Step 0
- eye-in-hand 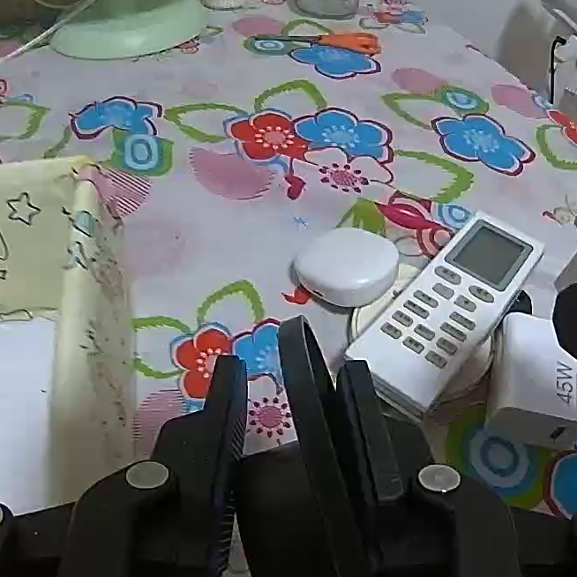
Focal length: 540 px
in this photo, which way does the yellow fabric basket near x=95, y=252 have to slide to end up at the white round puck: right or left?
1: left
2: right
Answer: 2: right
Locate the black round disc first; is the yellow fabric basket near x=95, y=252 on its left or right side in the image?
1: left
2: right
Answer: 1: left
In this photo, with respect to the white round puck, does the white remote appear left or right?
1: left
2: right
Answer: 2: right
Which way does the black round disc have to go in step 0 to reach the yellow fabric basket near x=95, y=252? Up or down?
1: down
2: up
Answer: 2: up
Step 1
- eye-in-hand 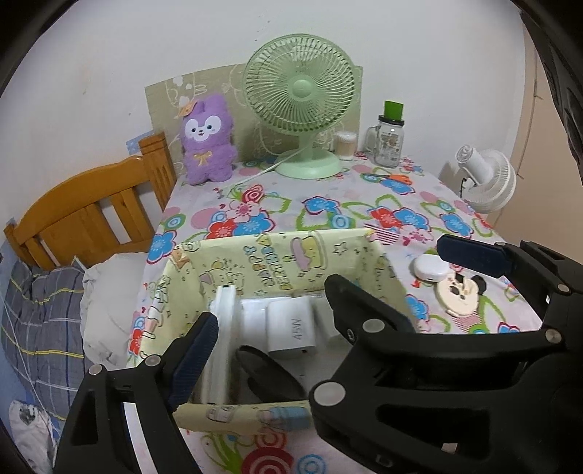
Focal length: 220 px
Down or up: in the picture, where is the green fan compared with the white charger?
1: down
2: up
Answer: 2: up
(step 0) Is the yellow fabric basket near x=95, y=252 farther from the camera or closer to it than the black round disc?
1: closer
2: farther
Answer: 2: farther
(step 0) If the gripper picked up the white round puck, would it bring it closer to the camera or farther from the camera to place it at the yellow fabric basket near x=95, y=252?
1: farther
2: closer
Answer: 2: closer
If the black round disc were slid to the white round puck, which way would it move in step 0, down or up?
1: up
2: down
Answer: 1: up
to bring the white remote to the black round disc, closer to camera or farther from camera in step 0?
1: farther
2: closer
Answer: 2: closer
